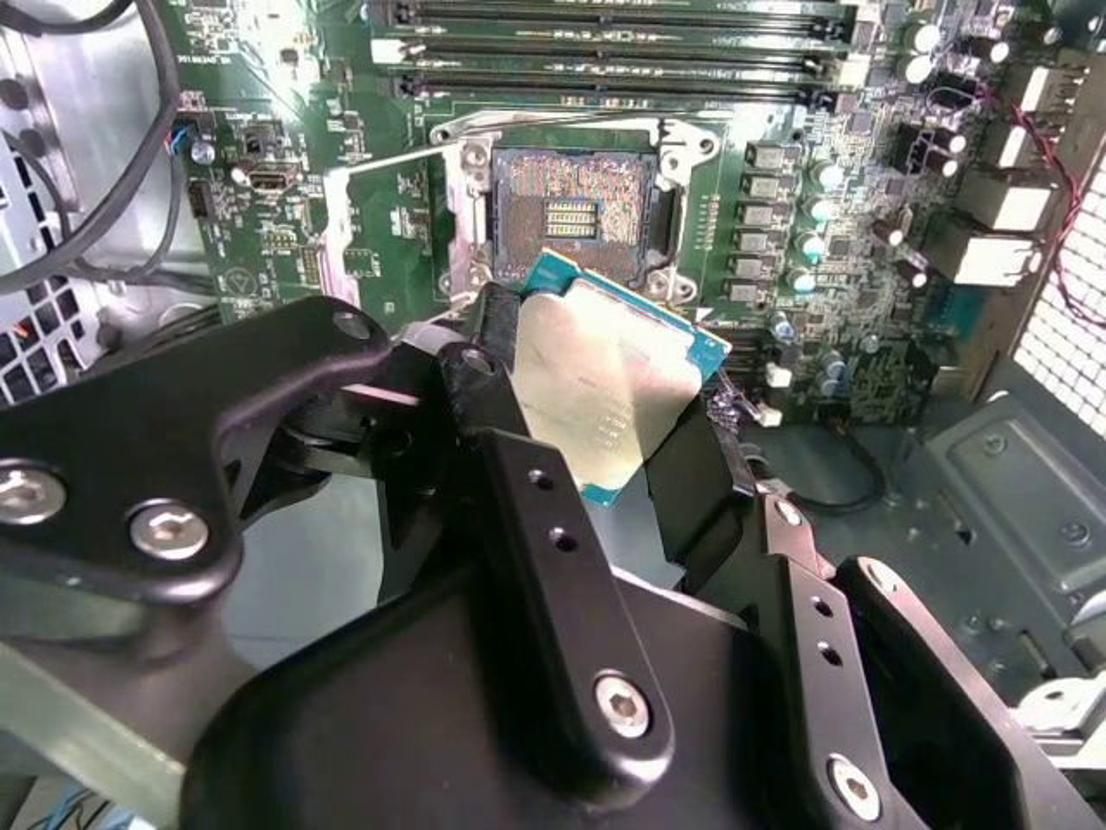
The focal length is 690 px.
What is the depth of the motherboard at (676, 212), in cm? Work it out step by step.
Actual size ≈ 30.2 cm
Endpoints: (192, 212), (1044, 212)
Size in the image = 1044 − 192 = 852 px
Distance = focal length × actual size / size in the image = 690 × 30.2 / 852 = 24.5 cm
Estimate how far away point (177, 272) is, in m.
0.290
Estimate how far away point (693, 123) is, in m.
0.239
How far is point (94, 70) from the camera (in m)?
0.243
